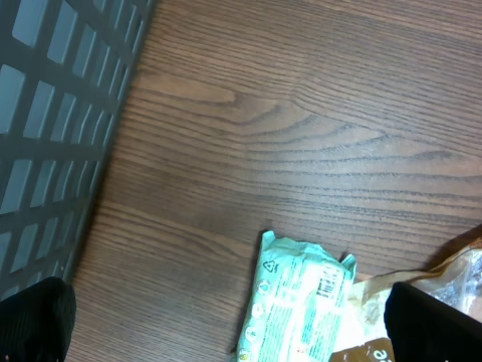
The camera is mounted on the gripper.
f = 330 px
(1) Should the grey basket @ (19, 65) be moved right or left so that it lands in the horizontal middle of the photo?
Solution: right
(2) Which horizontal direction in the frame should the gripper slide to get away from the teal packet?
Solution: left
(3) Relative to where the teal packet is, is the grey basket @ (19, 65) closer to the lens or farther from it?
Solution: closer
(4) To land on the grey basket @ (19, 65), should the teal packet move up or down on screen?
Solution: up
